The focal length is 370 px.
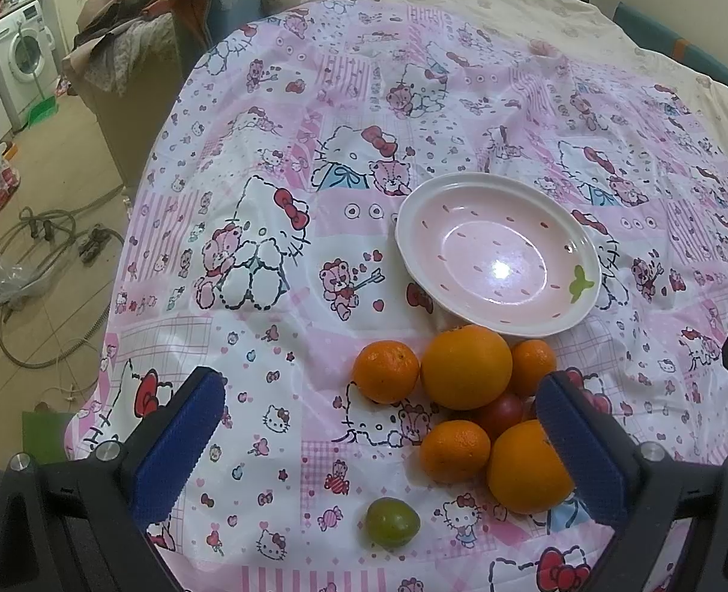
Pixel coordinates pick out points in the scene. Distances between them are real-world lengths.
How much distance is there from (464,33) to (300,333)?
754 mm

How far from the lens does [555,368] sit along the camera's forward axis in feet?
0.796

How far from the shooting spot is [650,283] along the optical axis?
0.317m

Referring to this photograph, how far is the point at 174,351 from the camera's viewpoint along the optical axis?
0.796 ft

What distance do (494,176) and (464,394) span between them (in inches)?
9.95

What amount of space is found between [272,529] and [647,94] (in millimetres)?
1048

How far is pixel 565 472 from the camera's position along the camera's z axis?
0.176 metres

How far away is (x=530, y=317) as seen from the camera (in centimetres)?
29.0

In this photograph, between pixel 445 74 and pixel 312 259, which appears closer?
pixel 312 259

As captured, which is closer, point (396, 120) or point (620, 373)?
point (620, 373)

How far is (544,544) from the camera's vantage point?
17.5cm

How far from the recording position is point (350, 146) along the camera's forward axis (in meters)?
0.394

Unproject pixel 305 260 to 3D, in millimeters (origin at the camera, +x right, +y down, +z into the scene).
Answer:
(-48, -29, 300)

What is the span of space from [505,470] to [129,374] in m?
0.278

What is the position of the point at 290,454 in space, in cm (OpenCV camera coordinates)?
(-4.6, 9.8, 21.0)

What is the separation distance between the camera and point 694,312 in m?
0.296

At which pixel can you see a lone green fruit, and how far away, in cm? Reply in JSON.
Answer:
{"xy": [391, 522], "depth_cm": 17.9}
